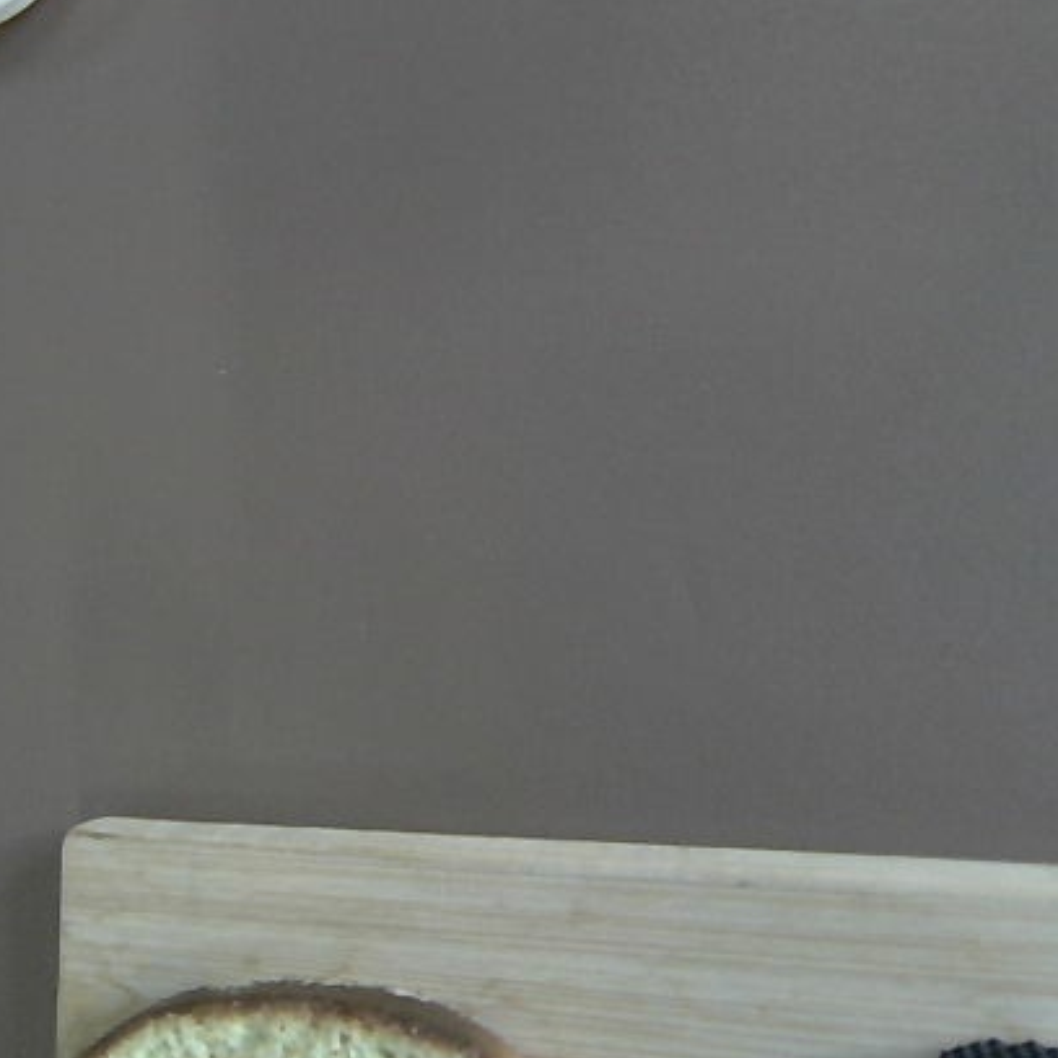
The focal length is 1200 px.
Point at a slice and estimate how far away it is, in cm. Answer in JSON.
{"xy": [273, 1041], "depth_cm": 23.5}
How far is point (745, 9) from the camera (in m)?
0.270
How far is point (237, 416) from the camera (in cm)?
29.1
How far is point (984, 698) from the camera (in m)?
0.239
